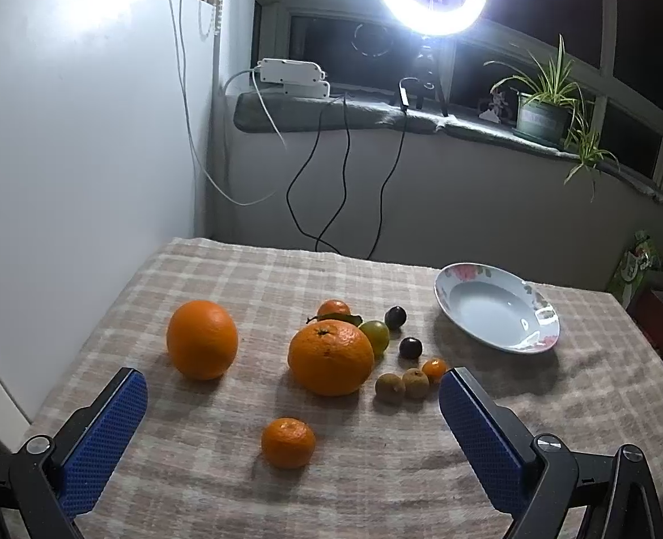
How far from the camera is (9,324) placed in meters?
0.20

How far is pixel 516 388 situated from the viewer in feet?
1.07

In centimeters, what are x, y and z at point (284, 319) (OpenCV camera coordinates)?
(-5.2, 5.6, 38.3)

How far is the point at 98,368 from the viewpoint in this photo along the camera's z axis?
27.4cm

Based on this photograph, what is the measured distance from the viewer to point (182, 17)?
41.9 centimetres

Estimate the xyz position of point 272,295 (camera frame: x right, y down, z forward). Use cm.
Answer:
(-7.1, 3.2, 41.7)

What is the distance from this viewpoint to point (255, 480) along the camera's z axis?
21.9cm

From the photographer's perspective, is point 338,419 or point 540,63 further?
point 540,63

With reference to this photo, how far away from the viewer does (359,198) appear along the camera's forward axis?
2.447 ft

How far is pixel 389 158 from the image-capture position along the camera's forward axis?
70.3 centimetres

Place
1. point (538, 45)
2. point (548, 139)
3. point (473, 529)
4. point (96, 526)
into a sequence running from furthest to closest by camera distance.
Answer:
point (538, 45) > point (548, 139) > point (473, 529) > point (96, 526)

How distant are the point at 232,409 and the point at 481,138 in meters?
0.71

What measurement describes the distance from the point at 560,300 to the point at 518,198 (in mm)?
349

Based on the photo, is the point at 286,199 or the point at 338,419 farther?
the point at 286,199

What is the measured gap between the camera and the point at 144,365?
0.29 meters

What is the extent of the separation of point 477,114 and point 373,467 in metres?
1.39

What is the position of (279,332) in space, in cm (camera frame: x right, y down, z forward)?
(-5.5, 6.8, 36.4)

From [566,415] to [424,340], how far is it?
192mm

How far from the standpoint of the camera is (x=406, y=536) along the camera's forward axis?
19.1 cm

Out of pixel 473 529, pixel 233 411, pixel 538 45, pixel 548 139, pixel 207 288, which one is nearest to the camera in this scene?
pixel 473 529

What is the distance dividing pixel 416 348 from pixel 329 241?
0.48m

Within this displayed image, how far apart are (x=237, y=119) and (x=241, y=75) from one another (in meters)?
0.12

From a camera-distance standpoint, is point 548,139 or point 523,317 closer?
point 523,317
